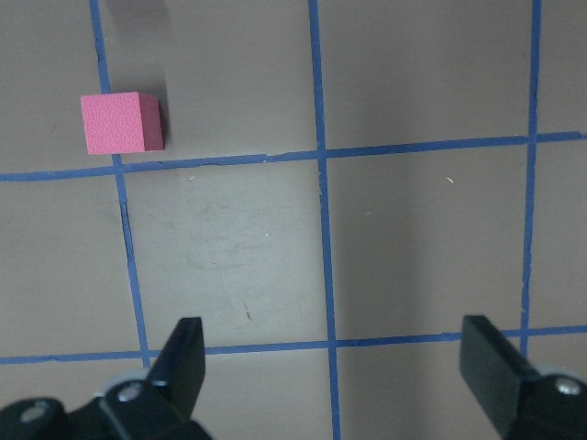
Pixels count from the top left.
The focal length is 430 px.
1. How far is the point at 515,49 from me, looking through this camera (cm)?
47.0 cm.
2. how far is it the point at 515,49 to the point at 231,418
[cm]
56.6 cm.
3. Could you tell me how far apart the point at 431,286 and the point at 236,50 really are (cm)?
35.9 cm.
